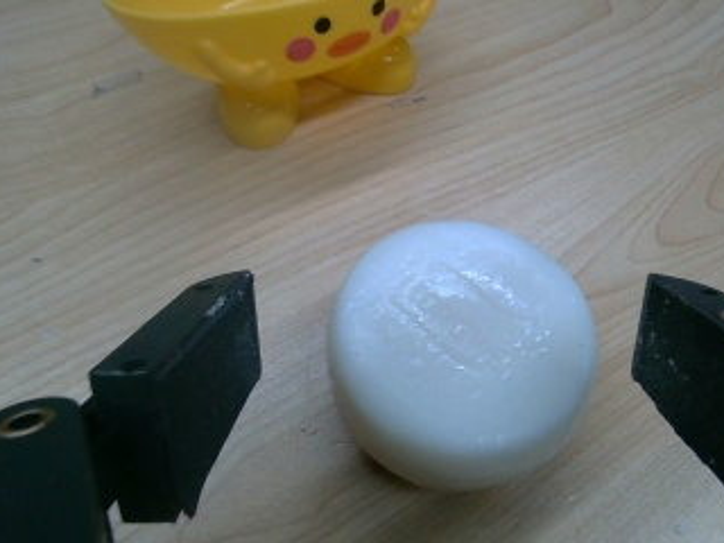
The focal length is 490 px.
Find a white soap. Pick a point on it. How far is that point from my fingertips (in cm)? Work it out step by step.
Where the fingertips would meet: pixel (445, 299), depth ≈ 11.2 cm
White soap: pixel (462, 345), depth ≈ 11.0 cm
Ahead = object depth - fingertip depth = 11.0 - 11.2 = -0.2 cm
Right of the fingertips ≈ 0.4 cm
Down from the fingertips ≈ 1.0 cm
Distance = √(ahead² + right² + down²) = √((-0.2)² + 0.4² + 1.0²) = 1.1 cm
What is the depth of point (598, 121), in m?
0.207
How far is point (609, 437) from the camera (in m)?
0.135
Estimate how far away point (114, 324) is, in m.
0.148
